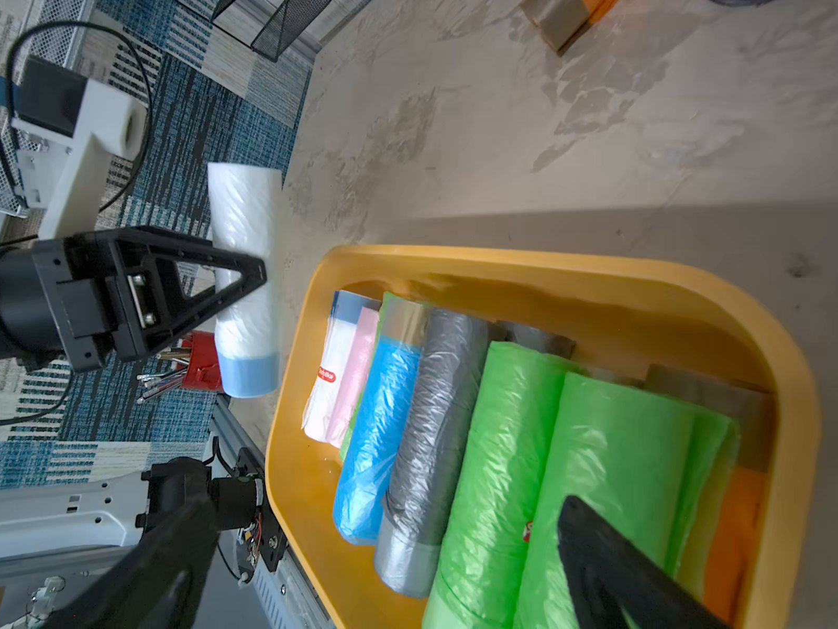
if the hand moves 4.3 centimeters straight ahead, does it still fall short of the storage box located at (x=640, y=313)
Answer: Yes.
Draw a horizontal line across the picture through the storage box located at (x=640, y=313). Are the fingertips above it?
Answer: No.
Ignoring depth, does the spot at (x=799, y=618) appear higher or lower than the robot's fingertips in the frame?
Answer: Lower.
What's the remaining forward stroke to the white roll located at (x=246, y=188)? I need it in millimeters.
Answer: Roughly 160 millimeters.
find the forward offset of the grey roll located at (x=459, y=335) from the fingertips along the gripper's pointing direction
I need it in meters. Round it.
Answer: Roughly 0.11 meters.
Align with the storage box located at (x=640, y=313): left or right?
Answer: Right.
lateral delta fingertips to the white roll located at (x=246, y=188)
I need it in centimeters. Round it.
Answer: 9 centimeters to the left.
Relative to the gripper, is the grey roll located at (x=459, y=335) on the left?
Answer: No.
